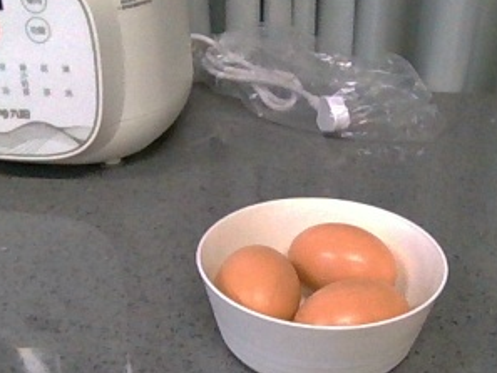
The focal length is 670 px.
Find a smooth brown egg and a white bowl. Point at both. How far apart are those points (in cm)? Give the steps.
Smooth brown egg: at (256, 278), depth ≈ 31.2 cm
White bowl: at (305, 355), depth ≈ 28.5 cm
Offset in the image plane ≈ 3.8 cm
Depth offset = 31.2 − 28.5 = 2.7 cm
Straight-line distance = √(offset in the image plane² + depth offset²) = √(3.8² + 2.7²) = 4.7 cm
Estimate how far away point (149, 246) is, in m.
0.42
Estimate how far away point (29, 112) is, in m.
0.46
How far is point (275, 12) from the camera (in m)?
0.68
